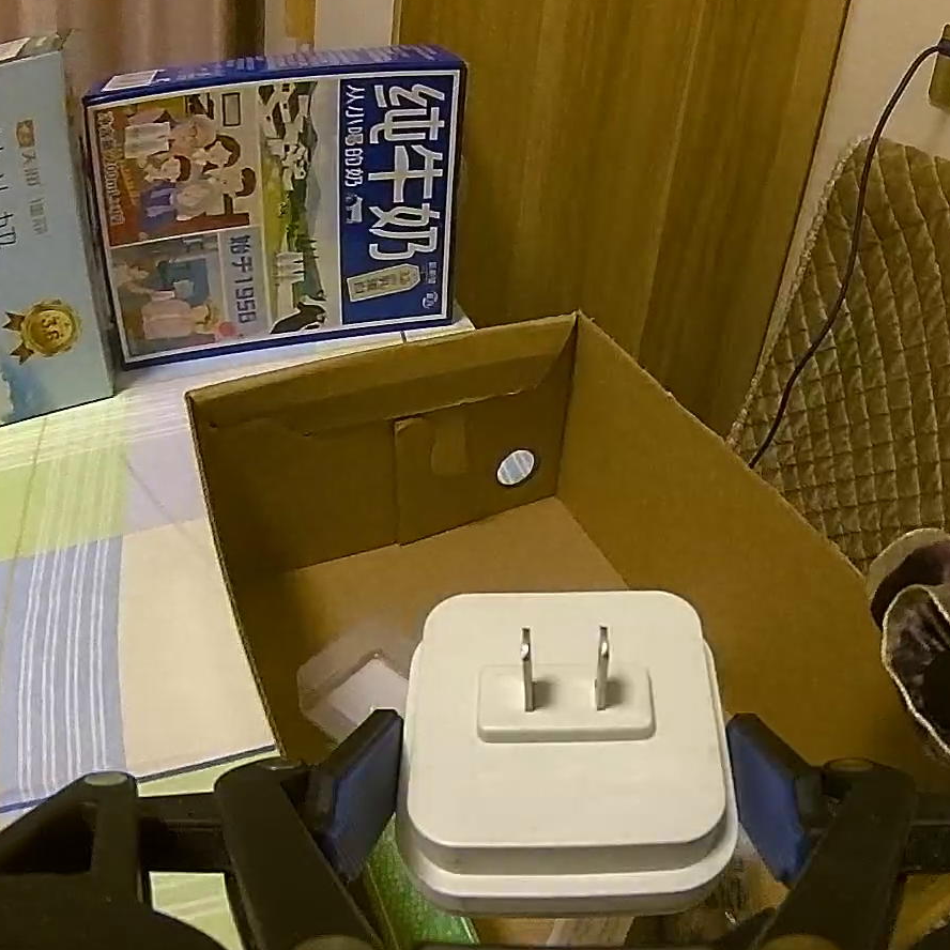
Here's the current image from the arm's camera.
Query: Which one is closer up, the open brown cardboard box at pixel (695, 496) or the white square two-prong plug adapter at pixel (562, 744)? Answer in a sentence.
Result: The white square two-prong plug adapter is the nearer one.
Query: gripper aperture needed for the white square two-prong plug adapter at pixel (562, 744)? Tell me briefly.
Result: Looks like 5.3 centimetres.
